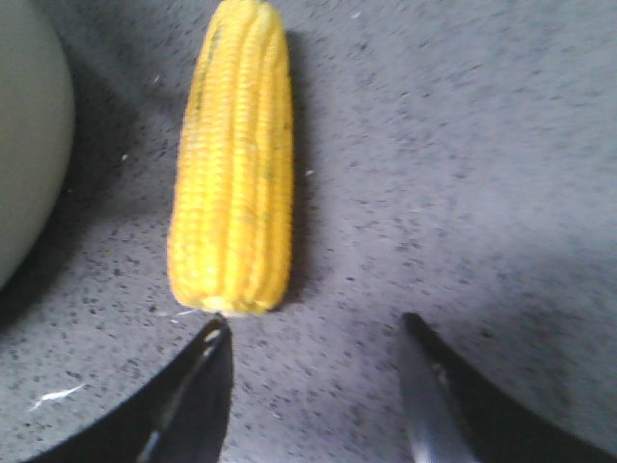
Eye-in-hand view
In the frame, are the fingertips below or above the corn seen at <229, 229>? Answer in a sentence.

In the frame, the fingertips are below the corn seen at <229, 229>.

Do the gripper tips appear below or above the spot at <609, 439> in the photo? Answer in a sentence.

In the photo, the gripper tips are above the spot at <609, 439>.

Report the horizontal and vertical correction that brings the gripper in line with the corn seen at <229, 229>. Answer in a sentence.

You'd go 3.1 cm left and 0.4 cm up.

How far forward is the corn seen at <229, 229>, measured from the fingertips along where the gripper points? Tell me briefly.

Roughly 7.1 cm.

